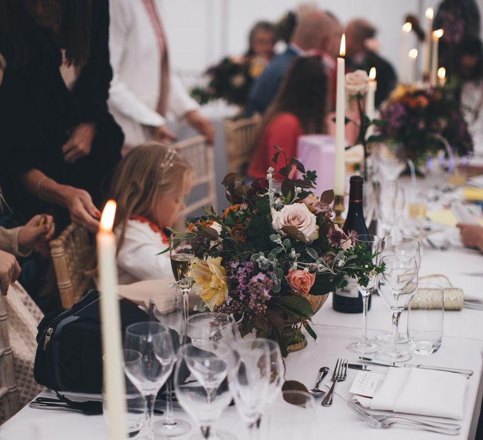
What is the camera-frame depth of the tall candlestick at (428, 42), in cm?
392.5
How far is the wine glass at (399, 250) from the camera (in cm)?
194.9
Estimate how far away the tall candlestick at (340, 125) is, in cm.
205.8
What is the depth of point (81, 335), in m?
1.75
